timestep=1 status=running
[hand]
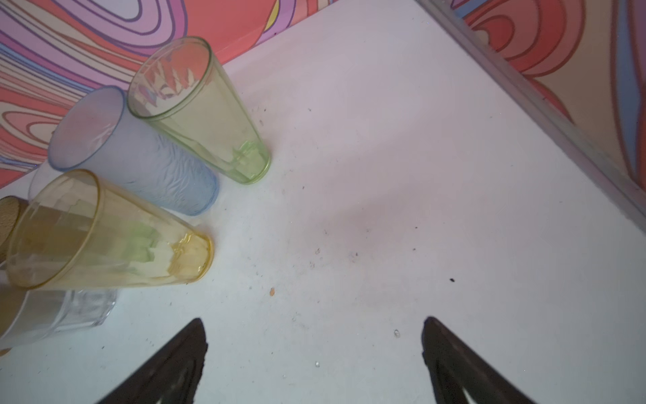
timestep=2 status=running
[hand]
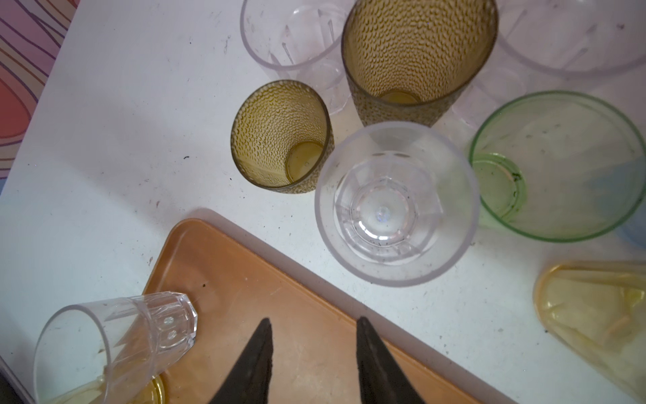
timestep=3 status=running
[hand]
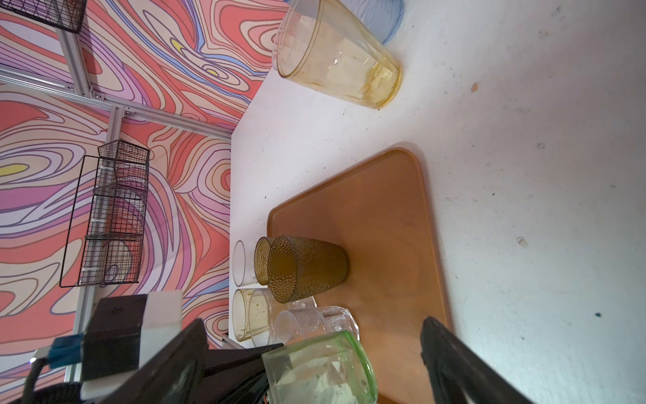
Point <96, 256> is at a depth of sixty-three centimetres.
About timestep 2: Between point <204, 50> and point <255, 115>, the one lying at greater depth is point <204, 50>.
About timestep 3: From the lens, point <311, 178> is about forty-three centimetres away.
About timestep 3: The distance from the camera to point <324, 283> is twenty-eight centimetres.
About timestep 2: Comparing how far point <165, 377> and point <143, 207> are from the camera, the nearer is point <165, 377>.
